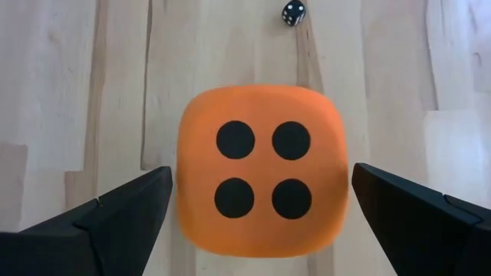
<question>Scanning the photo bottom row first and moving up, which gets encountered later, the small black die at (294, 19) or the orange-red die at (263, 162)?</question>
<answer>the small black die</answer>
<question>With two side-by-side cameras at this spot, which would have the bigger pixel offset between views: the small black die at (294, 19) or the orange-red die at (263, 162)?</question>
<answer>the orange-red die</answer>
